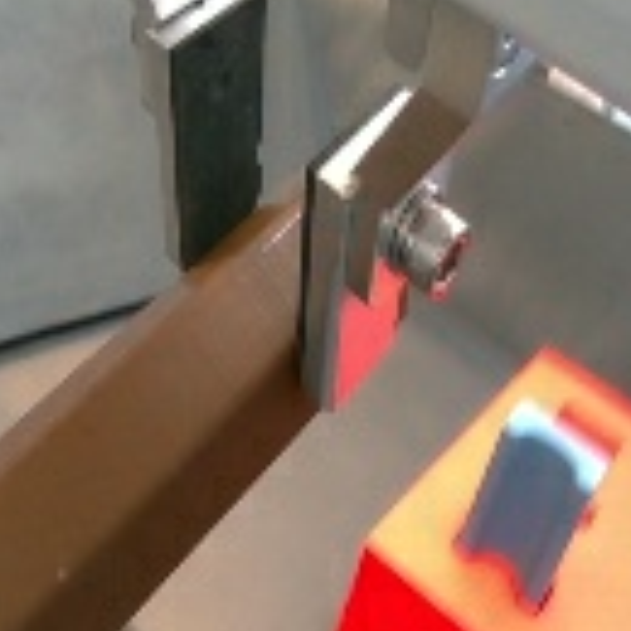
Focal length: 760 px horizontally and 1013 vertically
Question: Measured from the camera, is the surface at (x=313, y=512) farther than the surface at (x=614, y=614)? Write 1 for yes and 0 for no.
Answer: 1

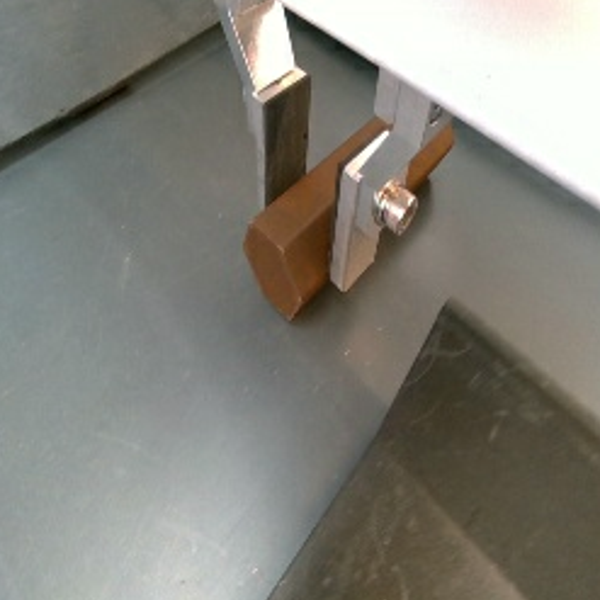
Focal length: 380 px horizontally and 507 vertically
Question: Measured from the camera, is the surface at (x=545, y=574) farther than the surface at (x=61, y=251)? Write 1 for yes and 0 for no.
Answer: 0

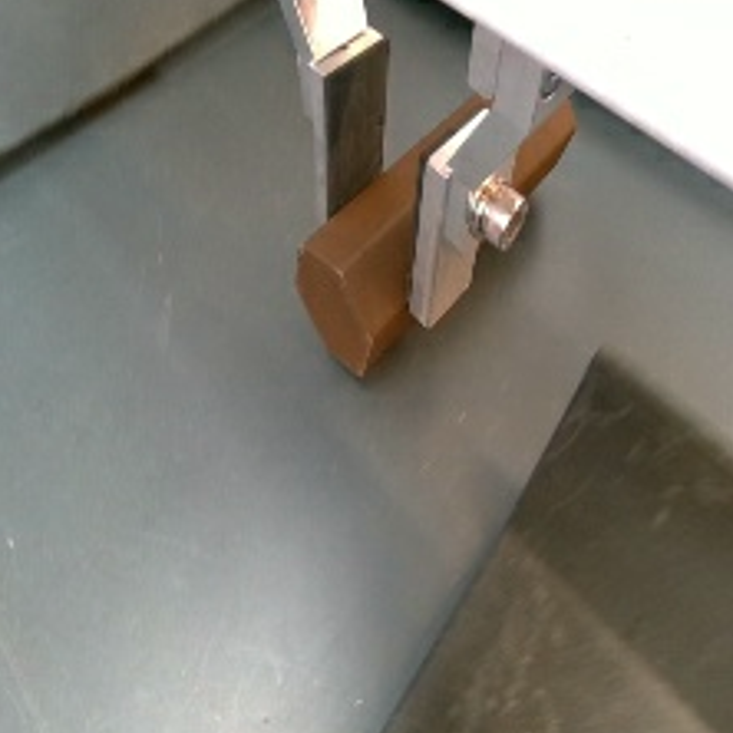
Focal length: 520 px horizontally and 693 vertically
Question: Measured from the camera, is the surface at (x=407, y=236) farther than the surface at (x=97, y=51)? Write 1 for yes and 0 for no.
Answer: 0

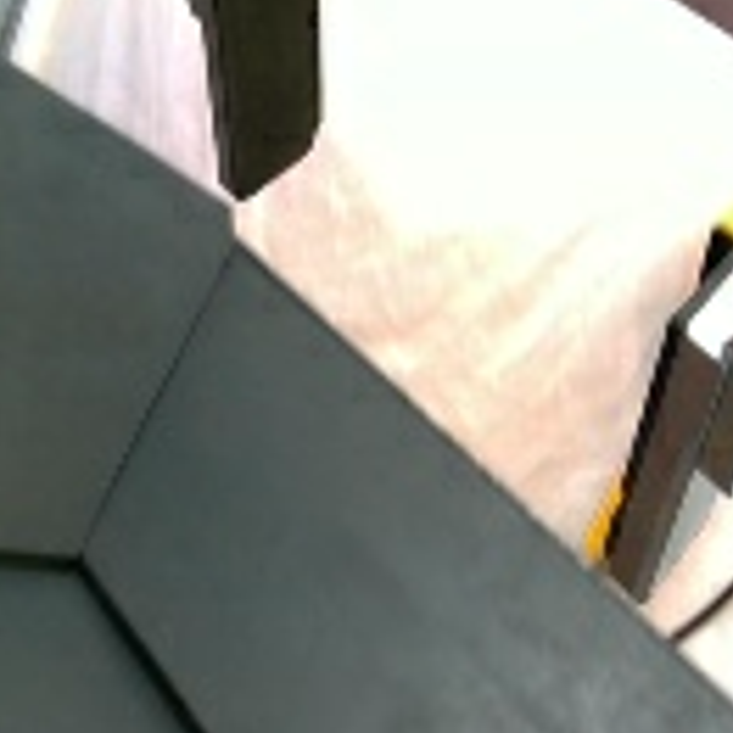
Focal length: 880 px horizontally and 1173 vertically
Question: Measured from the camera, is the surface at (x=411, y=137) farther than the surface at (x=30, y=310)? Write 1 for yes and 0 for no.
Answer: 1

